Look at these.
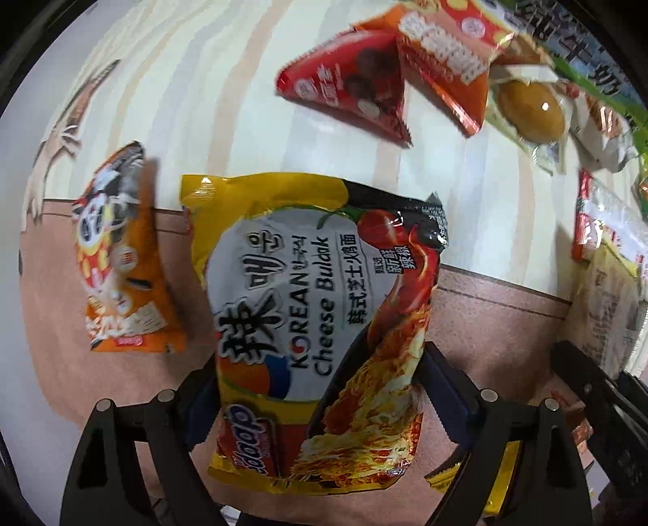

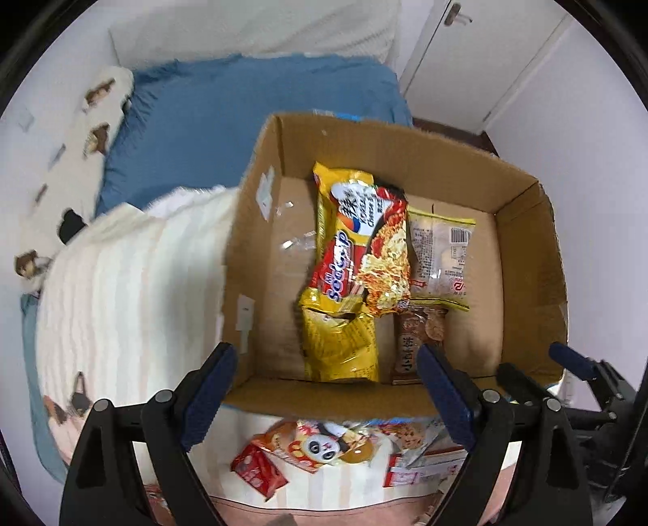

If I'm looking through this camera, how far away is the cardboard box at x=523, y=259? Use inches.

9.9 inches.

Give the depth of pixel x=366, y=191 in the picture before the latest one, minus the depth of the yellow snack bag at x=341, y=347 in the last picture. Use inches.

-4.0 inches.

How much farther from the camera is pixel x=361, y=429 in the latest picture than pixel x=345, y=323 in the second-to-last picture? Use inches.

5.5 inches.

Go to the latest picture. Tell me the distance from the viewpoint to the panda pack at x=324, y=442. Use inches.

7.4 inches.

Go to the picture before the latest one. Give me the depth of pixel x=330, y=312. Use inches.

3.4 inches.

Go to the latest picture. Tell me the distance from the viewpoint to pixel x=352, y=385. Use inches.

9.0 inches.

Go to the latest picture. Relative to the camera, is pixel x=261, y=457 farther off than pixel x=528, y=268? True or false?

False.

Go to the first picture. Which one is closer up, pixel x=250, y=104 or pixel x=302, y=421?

Pixel x=302, y=421.

